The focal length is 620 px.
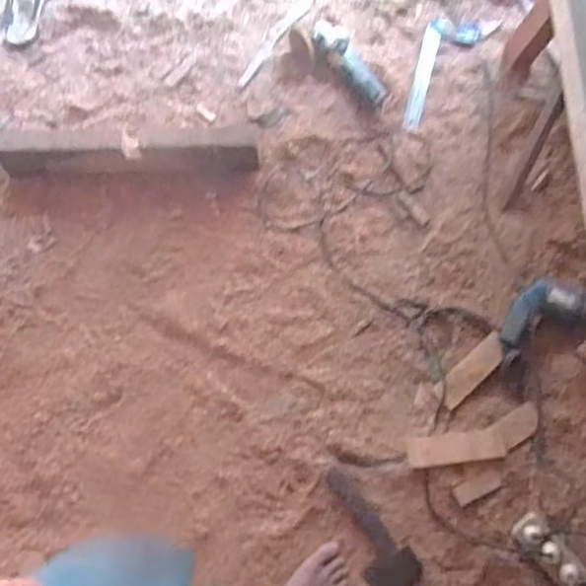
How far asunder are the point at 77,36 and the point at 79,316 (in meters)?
0.673

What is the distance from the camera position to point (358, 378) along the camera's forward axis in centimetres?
128.8

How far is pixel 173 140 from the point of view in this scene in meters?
1.308

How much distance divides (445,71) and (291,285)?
0.599 meters

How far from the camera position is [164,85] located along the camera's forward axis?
143.2 cm

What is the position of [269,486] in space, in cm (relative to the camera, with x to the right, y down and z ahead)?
(-4.6, 38.7, 123.0)

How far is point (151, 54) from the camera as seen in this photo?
4.738 ft

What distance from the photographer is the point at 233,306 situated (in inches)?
51.57

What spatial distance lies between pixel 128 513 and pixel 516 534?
2.465ft

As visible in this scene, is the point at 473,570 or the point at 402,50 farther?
the point at 402,50

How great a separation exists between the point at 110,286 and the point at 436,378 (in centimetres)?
72.5

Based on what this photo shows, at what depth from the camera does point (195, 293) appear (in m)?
1.323

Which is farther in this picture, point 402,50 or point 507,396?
point 402,50

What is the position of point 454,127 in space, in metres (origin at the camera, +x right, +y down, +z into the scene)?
(0.362, -0.371, 1.384)

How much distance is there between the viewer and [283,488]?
48.30 inches

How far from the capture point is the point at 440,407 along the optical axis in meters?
1.260

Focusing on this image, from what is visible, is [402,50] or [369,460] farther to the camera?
[402,50]

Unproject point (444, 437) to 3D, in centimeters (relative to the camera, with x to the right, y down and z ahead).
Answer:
(30.5, 29.1, 123.9)

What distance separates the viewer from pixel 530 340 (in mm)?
1251

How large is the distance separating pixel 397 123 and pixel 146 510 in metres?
0.982

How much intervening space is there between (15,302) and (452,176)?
3.281 ft
